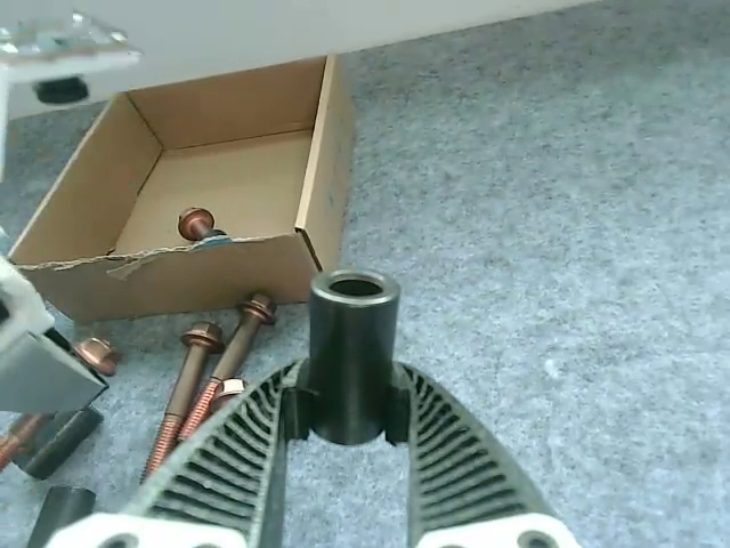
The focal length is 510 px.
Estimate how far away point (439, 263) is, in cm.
25.9
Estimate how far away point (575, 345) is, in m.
0.215
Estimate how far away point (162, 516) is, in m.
0.074
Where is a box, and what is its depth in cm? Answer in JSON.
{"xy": [229, 184], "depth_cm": 33.5}
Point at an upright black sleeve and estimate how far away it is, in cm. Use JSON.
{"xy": [351, 344], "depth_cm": 10.0}
